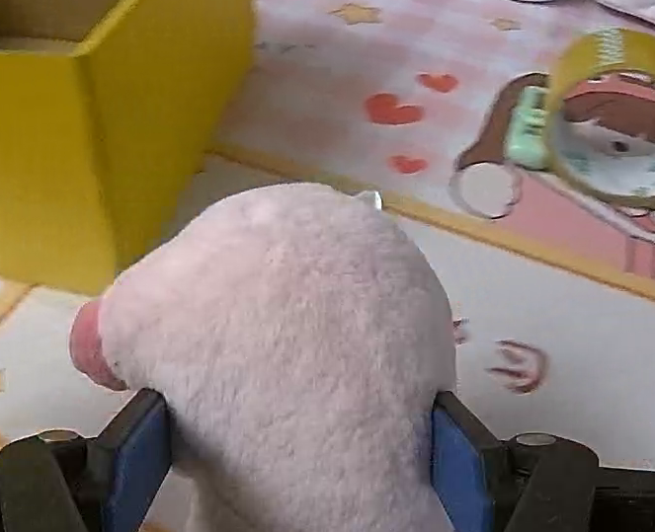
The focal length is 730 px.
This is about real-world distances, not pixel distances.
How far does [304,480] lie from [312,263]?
4.0 cm

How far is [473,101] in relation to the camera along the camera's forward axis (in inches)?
17.08

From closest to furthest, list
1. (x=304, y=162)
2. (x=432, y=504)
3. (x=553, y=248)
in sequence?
(x=432, y=504) → (x=553, y=248) → (x=304, y=162)

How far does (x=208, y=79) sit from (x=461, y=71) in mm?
177

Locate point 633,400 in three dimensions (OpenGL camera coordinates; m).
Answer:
(0.127, -0.056, -0.284)

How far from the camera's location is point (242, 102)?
0.42m

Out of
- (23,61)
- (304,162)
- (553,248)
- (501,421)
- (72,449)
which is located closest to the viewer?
(72,449)

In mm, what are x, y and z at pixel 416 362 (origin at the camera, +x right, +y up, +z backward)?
(17, -18, -136)

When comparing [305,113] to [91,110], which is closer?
[91,110]

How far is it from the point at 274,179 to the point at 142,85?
108mm

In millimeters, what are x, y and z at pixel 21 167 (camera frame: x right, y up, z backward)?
(-114, 36, -258)

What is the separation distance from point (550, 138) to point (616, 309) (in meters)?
0.10

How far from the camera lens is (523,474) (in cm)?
9.8

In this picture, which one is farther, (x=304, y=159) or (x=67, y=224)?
(x=304, y=159)

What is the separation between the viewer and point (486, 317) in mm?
312

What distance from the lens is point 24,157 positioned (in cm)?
25.4

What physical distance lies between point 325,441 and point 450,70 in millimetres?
373

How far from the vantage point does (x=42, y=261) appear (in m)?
0.30

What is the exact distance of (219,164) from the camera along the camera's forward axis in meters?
0.38

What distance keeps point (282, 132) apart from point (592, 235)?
0.17m

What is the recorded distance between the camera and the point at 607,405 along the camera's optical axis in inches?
11.10

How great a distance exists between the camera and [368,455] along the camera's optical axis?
0.13 m

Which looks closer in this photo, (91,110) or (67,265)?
(91,110)
